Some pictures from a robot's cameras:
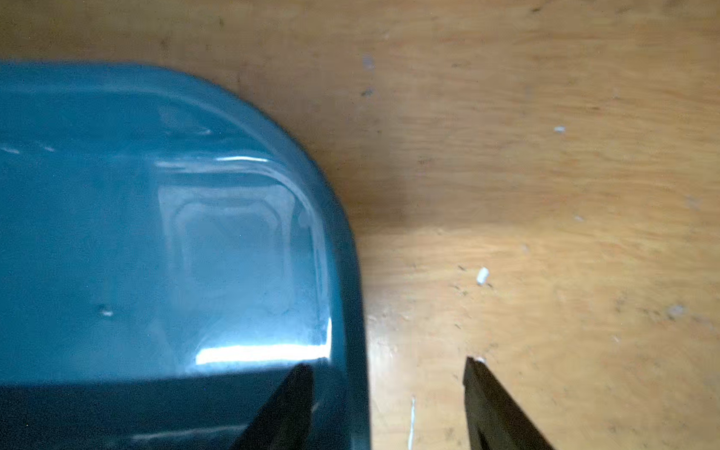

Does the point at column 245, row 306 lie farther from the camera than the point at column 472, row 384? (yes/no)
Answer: yes
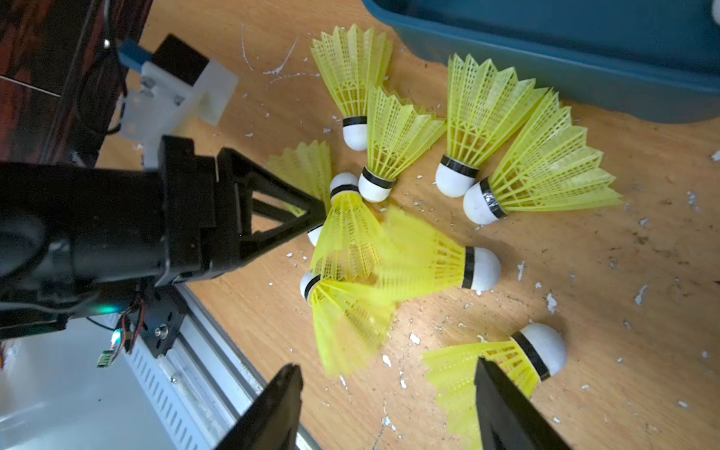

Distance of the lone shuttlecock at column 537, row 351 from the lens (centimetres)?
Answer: 15.5
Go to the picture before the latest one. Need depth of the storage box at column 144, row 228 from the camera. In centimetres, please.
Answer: 13.0
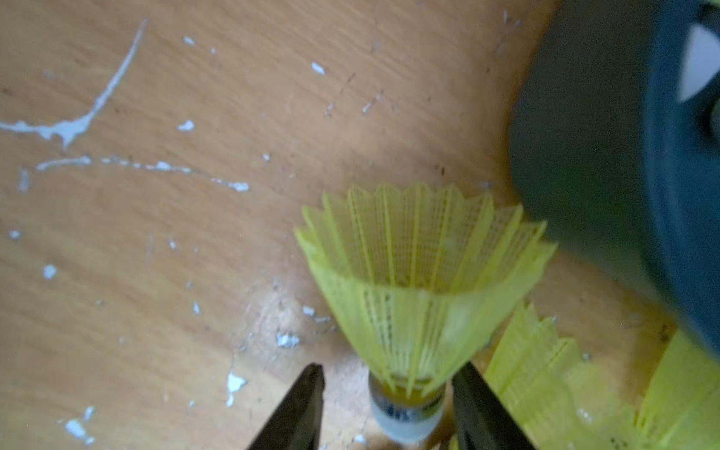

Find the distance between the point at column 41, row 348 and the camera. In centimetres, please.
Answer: 11.1
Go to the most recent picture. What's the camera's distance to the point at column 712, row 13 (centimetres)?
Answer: 8.5
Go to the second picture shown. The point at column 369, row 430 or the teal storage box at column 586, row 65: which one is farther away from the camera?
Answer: point at column 369, row 430
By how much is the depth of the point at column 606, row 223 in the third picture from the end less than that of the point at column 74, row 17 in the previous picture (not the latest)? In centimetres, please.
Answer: 33.1
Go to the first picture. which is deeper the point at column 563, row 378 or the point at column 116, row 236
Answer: point at column 563, row 378
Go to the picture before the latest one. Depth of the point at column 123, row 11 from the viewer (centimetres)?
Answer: 48.2
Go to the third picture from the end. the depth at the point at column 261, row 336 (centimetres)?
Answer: 13.9
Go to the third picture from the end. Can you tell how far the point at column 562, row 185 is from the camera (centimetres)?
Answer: 13.2
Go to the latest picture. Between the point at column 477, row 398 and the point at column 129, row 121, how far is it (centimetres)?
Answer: 13.1
